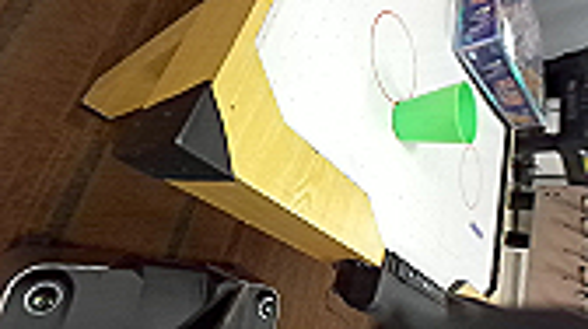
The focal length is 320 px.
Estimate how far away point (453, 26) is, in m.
0.593
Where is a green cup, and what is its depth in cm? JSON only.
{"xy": [432, 117], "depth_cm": 37.7}
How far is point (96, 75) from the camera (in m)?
0.852
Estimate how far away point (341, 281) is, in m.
0.384
